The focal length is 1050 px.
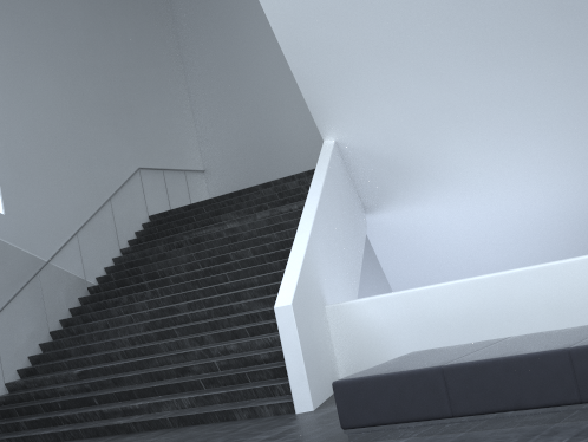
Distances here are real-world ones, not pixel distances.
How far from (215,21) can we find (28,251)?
9.36 meters

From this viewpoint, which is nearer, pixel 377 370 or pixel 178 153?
pixel 377 370

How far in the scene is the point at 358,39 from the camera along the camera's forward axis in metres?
15.4

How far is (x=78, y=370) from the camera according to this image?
16.7 metres

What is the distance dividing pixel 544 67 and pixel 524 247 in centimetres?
516

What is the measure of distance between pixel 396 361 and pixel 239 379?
13.7ft

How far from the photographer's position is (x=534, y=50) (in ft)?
46.3

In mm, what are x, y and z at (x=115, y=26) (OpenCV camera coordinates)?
(-4118, -4475, 24008)

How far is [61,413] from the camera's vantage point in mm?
15692

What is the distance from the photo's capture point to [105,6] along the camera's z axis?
2378cm

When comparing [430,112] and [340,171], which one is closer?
[430,112]

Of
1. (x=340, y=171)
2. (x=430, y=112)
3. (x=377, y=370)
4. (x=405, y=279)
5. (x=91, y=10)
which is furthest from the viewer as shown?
(x=91, y=10)

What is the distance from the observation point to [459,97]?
617 inches

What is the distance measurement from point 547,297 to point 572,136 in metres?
3.98

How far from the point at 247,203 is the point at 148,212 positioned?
355 cm

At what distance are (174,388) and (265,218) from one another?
5886mm

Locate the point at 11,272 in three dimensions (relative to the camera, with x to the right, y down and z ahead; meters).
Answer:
(-4.95, 0.89, 18.61)

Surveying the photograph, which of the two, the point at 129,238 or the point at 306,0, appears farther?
the point at 129,238

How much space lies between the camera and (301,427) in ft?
36.8

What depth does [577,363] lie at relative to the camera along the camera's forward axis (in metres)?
8.16

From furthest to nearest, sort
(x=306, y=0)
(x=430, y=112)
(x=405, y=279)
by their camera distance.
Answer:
(x=405, y=279) > (x=430, y=112) > (x=306, y=0)

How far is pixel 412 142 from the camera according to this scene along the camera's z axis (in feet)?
56.4

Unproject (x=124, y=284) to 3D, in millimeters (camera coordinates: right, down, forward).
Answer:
(-3218, 1189, 20163)
